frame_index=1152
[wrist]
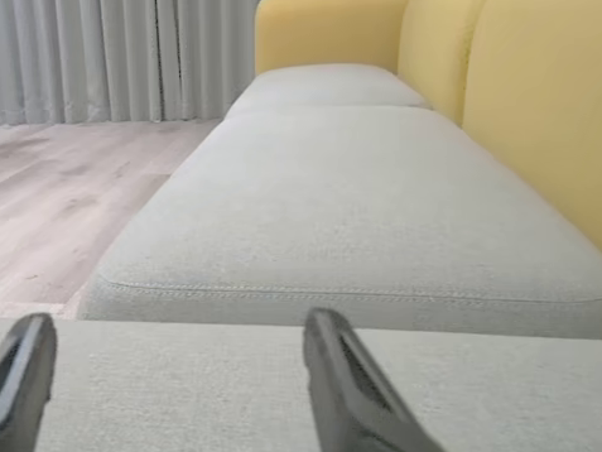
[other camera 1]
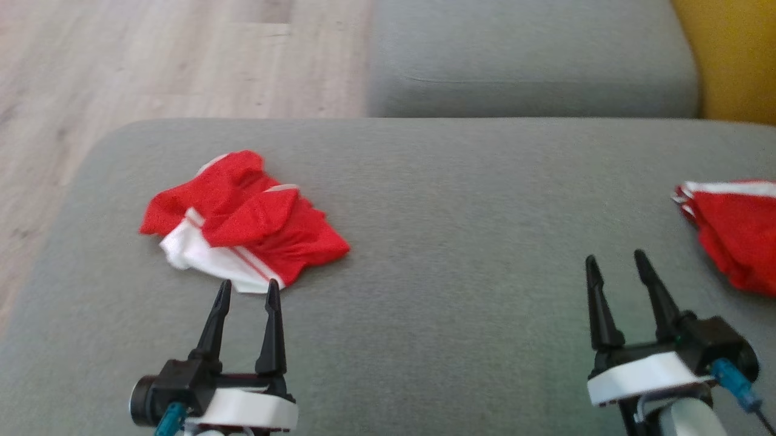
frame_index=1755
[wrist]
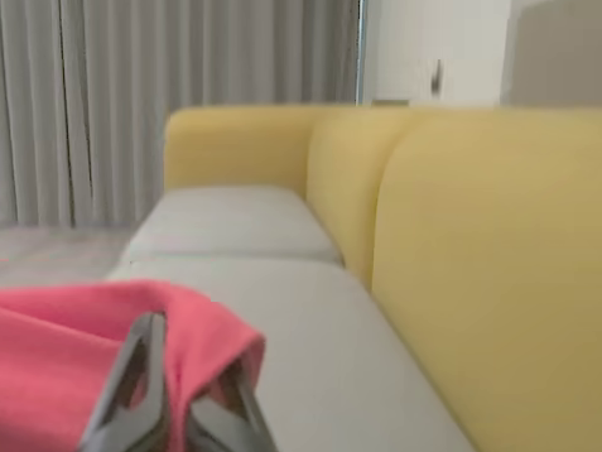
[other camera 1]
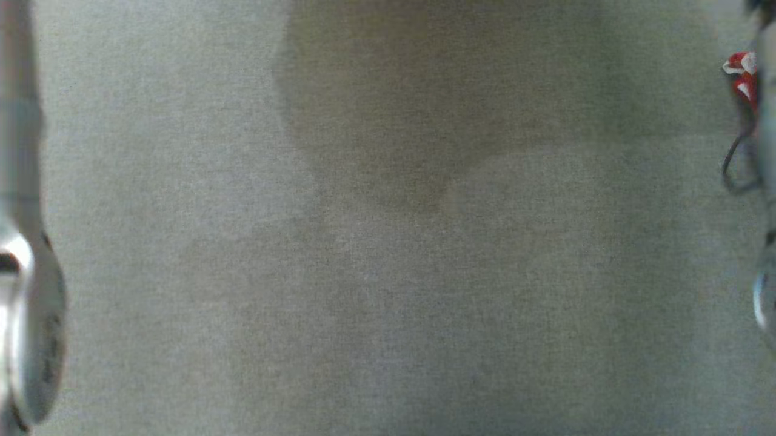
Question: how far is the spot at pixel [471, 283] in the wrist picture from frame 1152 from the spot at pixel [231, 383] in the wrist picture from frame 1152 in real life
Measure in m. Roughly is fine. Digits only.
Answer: 0.3

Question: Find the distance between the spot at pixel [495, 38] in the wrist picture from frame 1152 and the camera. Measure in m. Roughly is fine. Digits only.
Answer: 1.4

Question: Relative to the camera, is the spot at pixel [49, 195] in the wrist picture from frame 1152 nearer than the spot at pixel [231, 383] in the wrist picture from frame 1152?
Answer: No.

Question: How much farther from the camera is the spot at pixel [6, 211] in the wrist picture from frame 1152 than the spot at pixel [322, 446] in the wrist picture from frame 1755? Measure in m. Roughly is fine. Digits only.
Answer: 1.3

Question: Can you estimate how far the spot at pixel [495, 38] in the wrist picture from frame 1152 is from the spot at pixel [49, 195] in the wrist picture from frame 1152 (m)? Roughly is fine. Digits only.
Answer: 1.5

